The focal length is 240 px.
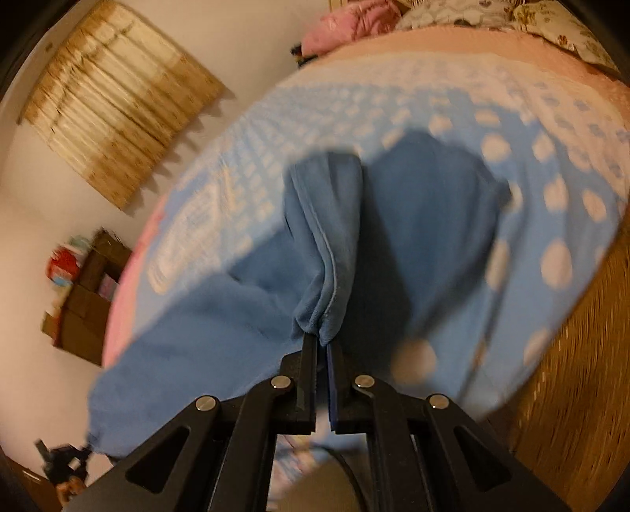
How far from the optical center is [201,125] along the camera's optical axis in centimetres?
170.4

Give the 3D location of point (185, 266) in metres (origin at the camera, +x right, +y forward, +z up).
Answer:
(-0.253, 0.414, 0.009)

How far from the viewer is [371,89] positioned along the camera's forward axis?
1.185 ft

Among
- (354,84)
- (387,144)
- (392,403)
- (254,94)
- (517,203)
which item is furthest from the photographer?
(254,94)

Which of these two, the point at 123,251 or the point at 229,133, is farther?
the point at 123,251

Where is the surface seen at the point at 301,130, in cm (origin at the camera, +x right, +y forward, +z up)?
(-3.2, 41.9, 27.6)

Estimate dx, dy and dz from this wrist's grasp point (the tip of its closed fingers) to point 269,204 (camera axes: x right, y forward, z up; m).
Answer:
(-0.067, 0.191, 0.129)

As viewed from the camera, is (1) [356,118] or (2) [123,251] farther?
(2) [123,251]

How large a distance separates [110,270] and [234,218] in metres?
2.311

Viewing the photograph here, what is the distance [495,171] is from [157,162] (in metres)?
2.448

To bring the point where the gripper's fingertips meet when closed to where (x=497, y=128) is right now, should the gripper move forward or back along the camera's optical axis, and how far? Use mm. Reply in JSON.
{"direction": "forward", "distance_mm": 25}

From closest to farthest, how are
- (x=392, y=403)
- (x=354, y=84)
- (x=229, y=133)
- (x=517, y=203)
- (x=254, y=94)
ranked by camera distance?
(x=392, y=403)
(x=517, y=203)
(x=354, y=84)
(x=229, y=133)
(x=254, y=94)

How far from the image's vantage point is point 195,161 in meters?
1.051

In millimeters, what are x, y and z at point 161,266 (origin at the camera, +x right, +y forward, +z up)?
(-398, 523, 12)

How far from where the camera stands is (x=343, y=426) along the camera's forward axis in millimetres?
66

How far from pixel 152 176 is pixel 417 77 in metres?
2.362

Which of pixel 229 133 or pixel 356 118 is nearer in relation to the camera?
pixel 356 118

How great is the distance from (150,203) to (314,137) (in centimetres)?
233.2

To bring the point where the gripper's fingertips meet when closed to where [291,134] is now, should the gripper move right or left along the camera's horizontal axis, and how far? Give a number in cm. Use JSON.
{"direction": "left", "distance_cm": 5.4}

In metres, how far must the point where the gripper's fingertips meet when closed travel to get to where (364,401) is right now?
0.059

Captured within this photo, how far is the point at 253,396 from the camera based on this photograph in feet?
0.232

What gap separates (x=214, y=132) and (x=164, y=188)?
724 mm

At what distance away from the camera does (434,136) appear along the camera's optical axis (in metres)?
0.197

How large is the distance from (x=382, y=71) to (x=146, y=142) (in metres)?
2.103

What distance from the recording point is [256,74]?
1556 mm

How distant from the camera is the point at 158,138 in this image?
154.2 centimetres

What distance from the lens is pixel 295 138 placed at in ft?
1.359
